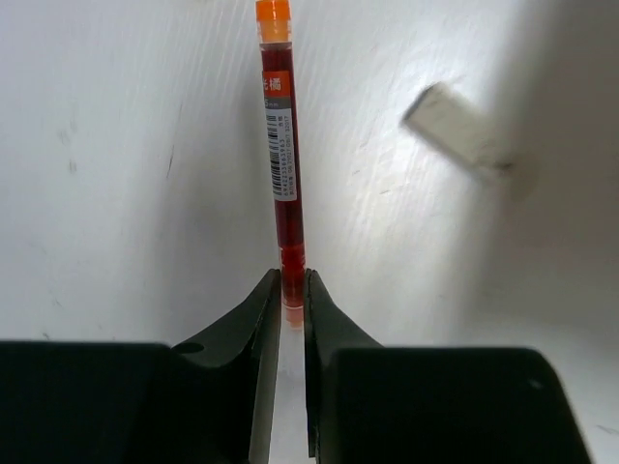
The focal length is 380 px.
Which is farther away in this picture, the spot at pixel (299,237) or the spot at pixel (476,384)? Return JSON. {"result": "spot at pixel (299,237)"}
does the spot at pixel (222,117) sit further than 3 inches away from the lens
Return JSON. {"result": true}
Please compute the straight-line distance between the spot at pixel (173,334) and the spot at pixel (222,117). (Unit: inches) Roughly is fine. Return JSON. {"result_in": 5}
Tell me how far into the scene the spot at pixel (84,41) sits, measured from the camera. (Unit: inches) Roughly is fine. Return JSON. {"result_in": 7}
